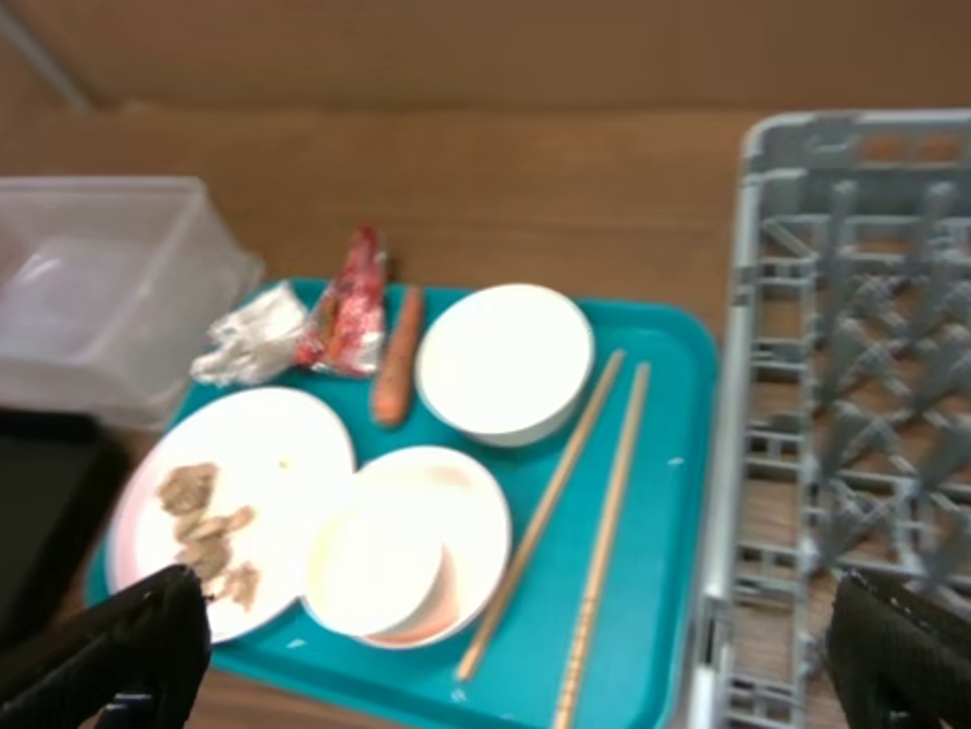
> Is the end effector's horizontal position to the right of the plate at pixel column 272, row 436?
Yes.
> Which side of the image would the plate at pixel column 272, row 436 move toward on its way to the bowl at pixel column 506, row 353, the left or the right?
Right.
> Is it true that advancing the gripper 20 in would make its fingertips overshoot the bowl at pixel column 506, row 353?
Yes.
